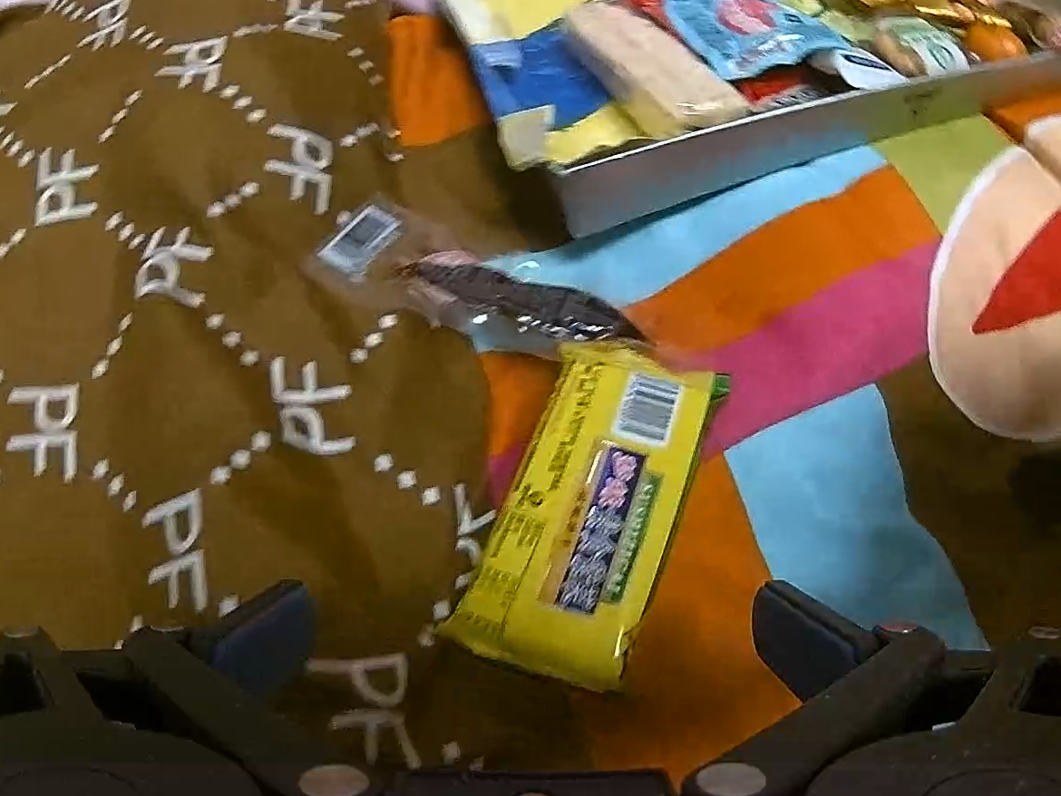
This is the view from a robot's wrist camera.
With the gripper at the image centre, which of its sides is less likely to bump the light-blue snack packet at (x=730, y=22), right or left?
left

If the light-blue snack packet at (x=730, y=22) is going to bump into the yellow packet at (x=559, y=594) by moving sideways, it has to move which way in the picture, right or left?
left

